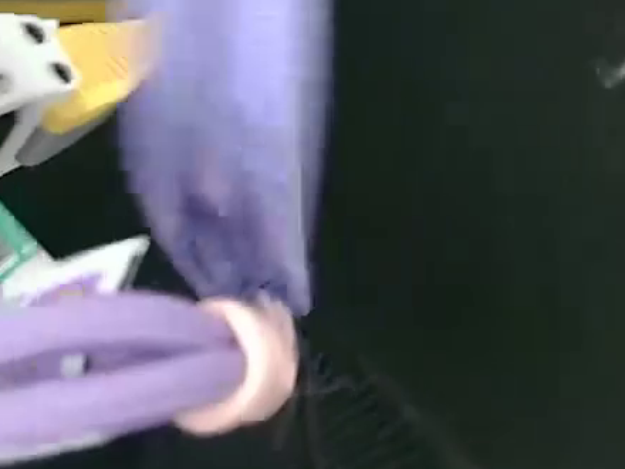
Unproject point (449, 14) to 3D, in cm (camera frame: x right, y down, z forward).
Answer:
(6.2, -10.0, 29.8)

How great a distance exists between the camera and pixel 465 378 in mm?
303

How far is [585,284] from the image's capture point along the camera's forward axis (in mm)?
323

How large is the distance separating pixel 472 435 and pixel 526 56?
0.180 metres

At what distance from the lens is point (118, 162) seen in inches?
9.81

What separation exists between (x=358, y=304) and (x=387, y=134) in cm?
7.7

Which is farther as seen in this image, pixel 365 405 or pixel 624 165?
pixel 624 165

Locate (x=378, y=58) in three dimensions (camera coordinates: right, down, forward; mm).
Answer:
(29, -77, 287)

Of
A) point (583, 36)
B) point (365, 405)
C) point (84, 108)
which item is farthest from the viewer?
point (583, 36)

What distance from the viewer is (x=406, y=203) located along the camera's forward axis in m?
0.292

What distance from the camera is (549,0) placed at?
315 millimetres

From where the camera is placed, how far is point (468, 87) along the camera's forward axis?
0.991ft

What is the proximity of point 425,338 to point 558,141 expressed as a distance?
0.116 m

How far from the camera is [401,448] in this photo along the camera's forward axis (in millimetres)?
94

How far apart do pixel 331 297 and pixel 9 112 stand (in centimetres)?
17.6

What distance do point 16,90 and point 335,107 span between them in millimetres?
172

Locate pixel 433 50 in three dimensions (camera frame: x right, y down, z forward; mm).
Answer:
(55, -83, 296)

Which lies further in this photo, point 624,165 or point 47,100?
point 624,165

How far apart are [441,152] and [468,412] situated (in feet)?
0.396

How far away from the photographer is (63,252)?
0.794 ft

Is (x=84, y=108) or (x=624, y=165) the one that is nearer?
(x=84, y=108)

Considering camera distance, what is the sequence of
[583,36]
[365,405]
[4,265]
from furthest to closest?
[583,36]
[4,265]
[365,405]

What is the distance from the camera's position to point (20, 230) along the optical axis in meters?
0.236
